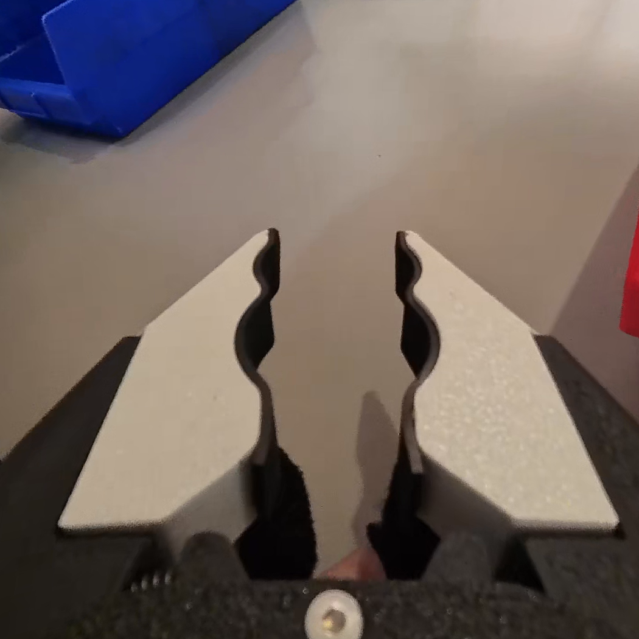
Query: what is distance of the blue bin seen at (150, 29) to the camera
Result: Roughly 15.4 inches from the viewpoint.
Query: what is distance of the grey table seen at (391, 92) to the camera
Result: Roughly 13.3 inches from the viewpoint.
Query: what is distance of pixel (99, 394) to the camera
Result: Roughly 3.3 inches from the viewpoint.
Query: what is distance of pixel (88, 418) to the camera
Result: Roughly 3.1 inches from the viewpoint.
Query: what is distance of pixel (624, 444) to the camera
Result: Roughly 2.8 inches from the viewpoint.
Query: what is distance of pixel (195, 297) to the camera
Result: Roughly 4.1 inches from the viewpoint.
